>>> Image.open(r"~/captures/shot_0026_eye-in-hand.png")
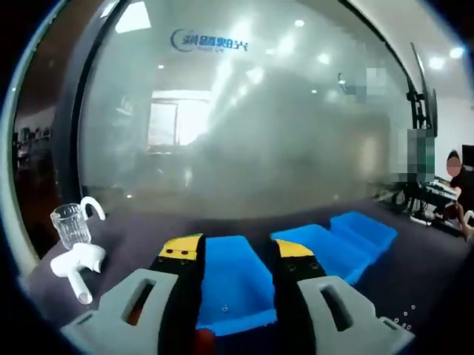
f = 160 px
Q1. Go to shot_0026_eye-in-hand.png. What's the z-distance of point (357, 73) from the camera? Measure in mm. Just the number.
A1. 525

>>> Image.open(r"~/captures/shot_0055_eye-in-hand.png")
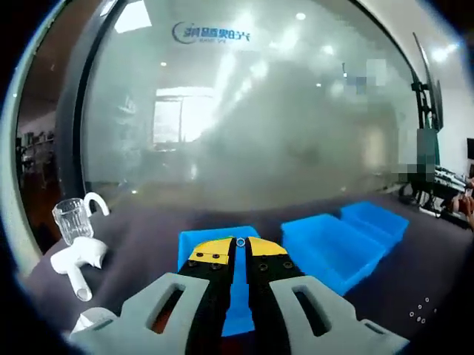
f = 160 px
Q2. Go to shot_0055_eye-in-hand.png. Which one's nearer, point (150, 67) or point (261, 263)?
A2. point (261, 263)

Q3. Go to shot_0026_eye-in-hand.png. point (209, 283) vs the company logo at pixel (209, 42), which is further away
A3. company logo at pixel (209, 42)

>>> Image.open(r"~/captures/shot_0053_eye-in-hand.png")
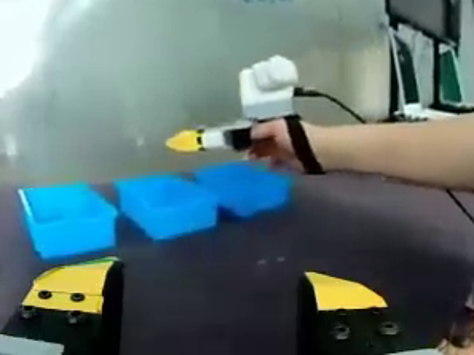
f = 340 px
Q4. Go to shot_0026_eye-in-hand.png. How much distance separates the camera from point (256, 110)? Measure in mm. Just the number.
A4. 420

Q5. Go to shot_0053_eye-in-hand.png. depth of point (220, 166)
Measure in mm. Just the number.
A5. 698

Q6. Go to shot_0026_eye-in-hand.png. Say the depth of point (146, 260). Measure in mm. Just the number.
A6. 215

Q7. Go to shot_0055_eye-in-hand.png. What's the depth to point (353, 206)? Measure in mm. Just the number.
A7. 312

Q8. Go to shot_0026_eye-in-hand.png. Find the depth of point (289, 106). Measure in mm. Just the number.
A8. 446

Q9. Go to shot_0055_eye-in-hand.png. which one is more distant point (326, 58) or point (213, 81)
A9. point (326, 58)

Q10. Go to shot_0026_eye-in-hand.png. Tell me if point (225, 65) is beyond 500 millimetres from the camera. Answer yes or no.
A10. No.

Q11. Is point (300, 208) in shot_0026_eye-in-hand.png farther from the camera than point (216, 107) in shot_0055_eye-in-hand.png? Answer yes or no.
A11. Yes.

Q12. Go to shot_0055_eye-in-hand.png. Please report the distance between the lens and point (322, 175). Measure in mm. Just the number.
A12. 507

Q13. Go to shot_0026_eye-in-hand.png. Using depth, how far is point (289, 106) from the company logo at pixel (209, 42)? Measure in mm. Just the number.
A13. 316

